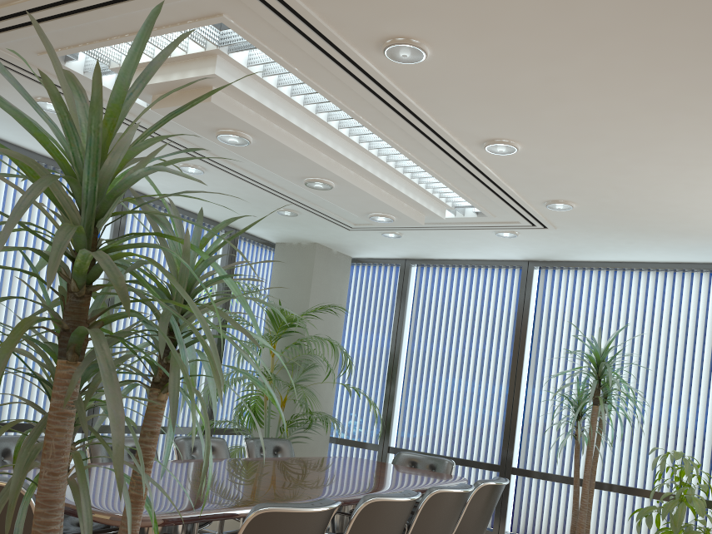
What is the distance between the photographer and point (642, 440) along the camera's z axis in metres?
7.26

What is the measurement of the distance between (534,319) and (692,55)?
16.5 ft

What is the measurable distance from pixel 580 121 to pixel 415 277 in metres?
4.90

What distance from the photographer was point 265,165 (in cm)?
511

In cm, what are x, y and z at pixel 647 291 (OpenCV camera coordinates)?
(299, 26, 758)

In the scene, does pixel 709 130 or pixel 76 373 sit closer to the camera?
pixel 76 373

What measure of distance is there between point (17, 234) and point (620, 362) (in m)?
5.85

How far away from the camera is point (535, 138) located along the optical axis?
4535 mm

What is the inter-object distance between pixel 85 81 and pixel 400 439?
5.62 meters

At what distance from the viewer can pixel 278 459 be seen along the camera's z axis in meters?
5.99

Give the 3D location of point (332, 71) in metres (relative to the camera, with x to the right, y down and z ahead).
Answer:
(-0.12, -1.00, 3.91)

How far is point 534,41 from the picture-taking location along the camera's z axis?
11.1 ft

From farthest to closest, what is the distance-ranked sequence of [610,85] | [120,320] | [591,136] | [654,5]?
1. [120,320]
2. [591,136]
3. [610,85]
4. [654,5]

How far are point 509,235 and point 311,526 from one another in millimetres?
4252

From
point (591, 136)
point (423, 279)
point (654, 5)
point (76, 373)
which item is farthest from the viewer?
point (423, 279)

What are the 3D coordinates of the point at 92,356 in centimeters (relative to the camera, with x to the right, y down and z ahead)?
(-49, 16, 134)

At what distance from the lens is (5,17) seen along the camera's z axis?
12.4ft

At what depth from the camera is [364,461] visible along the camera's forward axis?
6.73 meters

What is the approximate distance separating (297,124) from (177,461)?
97.5 inches

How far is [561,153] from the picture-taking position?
473 centimetres

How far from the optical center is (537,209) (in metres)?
6.06

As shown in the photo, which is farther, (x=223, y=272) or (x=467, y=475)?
(x=467, y=475)

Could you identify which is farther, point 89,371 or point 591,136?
point 591,136
